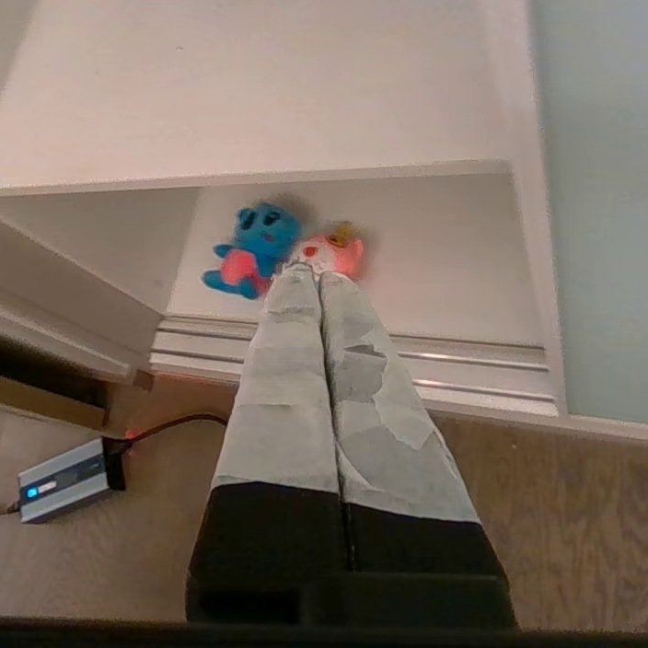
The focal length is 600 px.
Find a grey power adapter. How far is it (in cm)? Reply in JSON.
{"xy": [70, 480], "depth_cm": 113.3}
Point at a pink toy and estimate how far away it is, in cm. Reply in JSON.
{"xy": [328, 253], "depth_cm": 92.1}
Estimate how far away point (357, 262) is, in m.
0.95
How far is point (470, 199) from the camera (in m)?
0.93
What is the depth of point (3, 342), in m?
1.03
